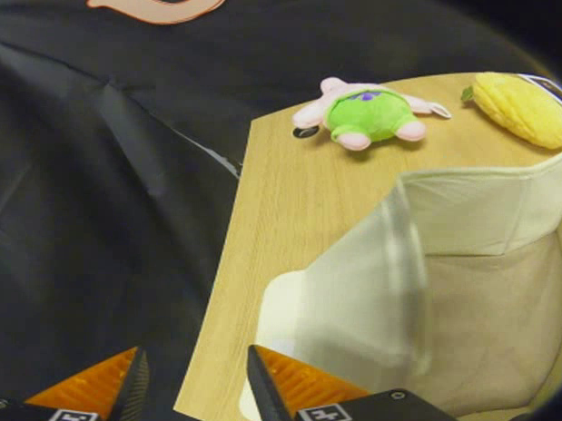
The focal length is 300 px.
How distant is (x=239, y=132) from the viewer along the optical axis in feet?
2.900

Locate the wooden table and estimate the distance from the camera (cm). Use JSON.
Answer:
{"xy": [304, 183], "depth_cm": 47.8}

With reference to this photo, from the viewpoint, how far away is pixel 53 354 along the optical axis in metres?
0.450

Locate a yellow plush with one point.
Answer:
(520, 108)

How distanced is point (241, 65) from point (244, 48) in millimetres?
57

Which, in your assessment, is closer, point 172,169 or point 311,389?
point 311,389

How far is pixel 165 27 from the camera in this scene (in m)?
0.529

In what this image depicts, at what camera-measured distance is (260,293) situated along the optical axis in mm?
382

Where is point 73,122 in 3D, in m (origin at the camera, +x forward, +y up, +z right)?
(0.616, 0.293, -0.518)

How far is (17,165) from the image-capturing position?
478 millimetres

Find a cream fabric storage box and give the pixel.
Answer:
(476, 311)

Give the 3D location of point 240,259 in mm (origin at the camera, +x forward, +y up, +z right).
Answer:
(442, -84, -61)

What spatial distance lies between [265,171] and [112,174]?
1.499ft

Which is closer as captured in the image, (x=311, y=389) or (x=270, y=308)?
(x=311, y=389)

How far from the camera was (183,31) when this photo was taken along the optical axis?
21.48 inches

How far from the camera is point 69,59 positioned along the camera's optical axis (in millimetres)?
551

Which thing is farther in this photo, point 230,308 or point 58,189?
point 58,189

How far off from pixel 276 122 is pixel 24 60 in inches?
26.83

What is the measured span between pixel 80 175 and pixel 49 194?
0.109 metres

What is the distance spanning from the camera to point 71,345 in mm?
498
